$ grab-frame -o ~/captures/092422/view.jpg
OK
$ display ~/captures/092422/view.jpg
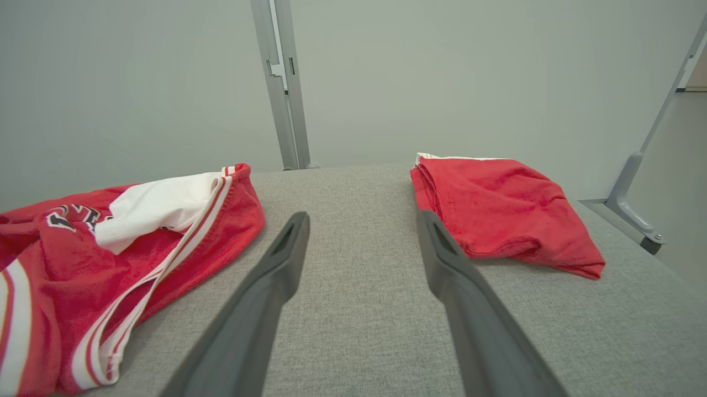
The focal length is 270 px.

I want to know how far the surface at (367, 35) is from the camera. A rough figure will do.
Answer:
59cm.
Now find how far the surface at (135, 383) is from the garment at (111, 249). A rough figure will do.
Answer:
11cm.
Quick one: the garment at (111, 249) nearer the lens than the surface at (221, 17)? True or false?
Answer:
True.
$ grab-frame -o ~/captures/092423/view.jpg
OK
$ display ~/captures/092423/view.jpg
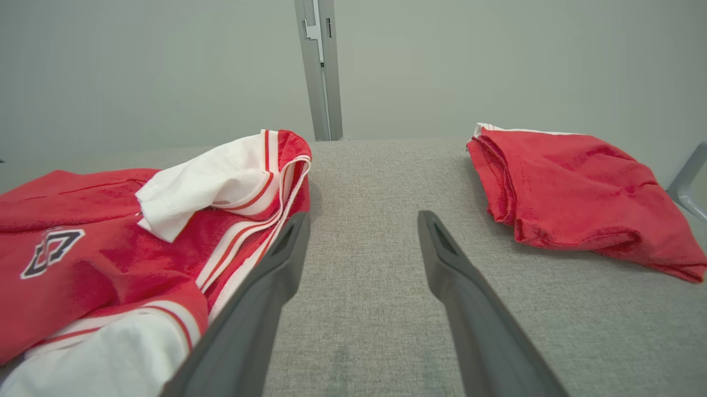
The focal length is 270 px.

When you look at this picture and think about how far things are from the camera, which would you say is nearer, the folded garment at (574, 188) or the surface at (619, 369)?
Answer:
The surface at (619, 369).
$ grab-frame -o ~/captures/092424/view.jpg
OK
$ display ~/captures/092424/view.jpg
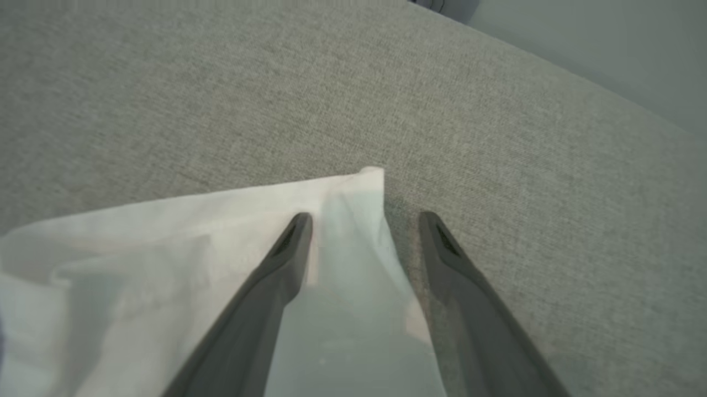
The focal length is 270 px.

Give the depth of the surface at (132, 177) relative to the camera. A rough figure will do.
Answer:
10cm.
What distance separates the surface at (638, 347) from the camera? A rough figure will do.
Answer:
11cm.
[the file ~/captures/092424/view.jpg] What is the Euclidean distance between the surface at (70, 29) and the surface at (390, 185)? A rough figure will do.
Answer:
15cm.
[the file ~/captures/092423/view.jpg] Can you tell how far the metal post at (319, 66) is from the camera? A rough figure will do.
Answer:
61cm.
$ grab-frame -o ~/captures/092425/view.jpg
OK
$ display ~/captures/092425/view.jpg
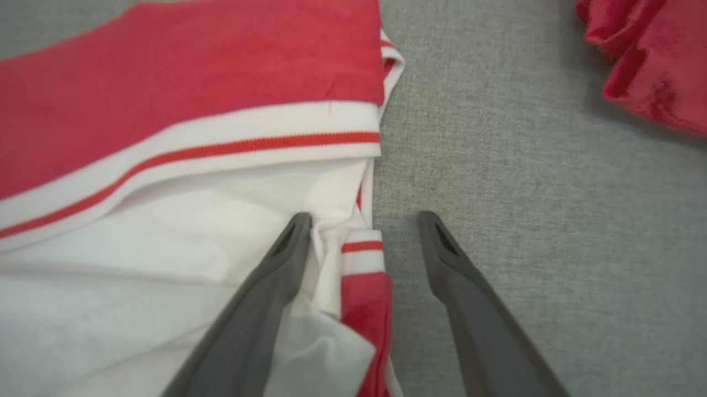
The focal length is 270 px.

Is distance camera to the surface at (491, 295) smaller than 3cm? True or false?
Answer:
False.
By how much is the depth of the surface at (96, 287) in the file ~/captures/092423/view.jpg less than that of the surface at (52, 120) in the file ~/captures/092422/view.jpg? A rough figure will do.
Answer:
49cm.
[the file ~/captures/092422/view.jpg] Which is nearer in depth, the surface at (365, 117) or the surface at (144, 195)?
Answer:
The surface at (144, 195).
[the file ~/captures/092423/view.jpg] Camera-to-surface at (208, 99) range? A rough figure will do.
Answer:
66cm.
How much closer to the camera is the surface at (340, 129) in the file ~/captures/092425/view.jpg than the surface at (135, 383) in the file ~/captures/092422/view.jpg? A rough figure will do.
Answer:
8cm.
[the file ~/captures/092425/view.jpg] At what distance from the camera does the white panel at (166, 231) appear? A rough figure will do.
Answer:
9cm.
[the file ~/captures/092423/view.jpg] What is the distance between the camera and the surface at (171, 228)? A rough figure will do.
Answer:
18cm.
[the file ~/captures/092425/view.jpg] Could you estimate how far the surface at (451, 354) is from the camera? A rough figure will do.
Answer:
10cm.
